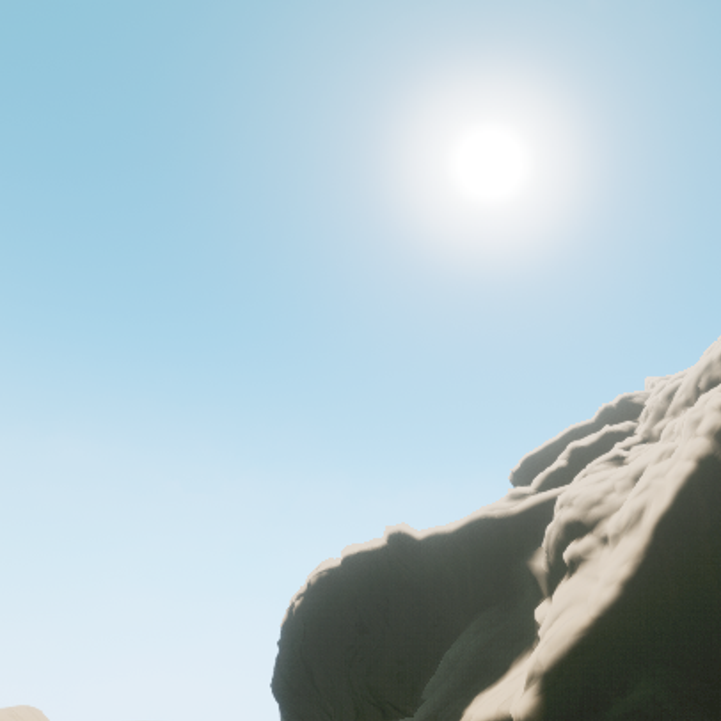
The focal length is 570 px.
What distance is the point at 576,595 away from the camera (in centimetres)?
2665

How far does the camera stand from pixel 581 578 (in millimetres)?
27928

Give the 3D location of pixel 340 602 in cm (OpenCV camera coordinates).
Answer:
(-110, 1785, 4573)

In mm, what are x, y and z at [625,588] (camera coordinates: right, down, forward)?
(11430, 9606, 24361)

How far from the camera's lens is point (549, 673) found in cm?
2356

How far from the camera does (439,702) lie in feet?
98.7

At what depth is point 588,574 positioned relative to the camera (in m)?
27.8

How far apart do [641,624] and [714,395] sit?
1439 cm

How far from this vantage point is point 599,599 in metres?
24.6

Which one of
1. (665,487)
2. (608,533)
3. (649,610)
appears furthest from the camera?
(608,533)

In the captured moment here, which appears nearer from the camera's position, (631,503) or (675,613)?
(675,613)

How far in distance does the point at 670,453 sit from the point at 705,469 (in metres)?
4.46

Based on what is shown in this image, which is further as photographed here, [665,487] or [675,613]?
[665,487]

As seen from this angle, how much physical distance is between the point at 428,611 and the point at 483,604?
506 cm

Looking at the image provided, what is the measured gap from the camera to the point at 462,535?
4124cm

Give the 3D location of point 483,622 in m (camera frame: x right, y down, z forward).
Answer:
(7.58, 15.28, 35.17)

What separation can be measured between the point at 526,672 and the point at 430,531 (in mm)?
18436

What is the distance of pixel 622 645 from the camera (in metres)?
23.3

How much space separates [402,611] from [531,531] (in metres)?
11.2

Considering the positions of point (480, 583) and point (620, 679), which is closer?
point (620, 679)

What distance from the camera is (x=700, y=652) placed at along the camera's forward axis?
22609mm

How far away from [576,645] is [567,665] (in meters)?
0.83

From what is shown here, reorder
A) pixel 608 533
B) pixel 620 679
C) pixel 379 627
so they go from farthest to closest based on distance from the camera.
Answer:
pixel 379 627
pixel 608 533
pixel 620 679
